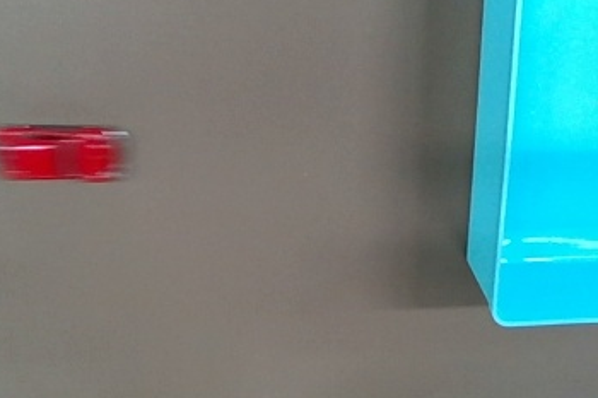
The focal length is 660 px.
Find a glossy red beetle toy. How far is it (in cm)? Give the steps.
Position in the image: (24, 152)
Endpoints: (56, 177), (57, 124)
Span in the image = sqrt((57 - 56)^2 + (177 - 124)^2) = 53 px
Physical span: about 4.4 cm
Depth = focal length * physical span / span in the image = 660 * 4.4 / 53 = 54.8 cm
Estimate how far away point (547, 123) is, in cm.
55.3
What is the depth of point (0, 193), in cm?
54.9
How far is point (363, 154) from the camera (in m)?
0.552
